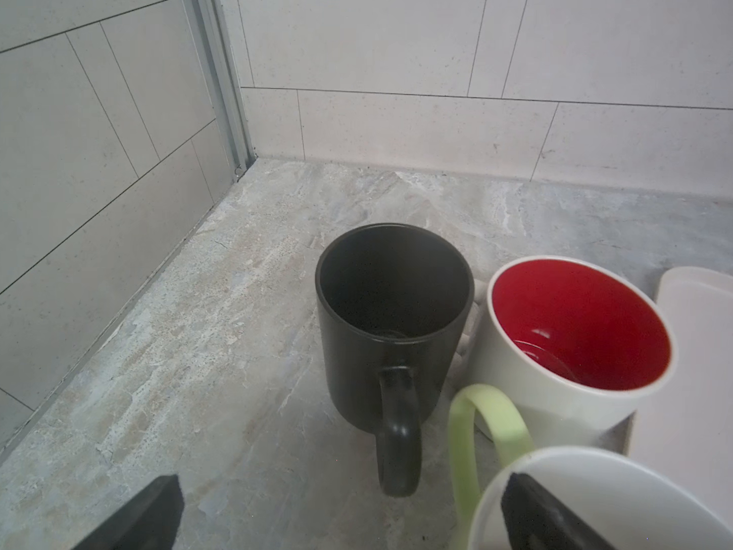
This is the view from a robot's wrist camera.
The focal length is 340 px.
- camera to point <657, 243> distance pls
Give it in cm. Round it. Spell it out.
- Thirty-five centimetres
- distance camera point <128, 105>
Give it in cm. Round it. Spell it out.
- Thirty-three centimetres
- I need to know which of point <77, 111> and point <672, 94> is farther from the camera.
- Point <672, 94>
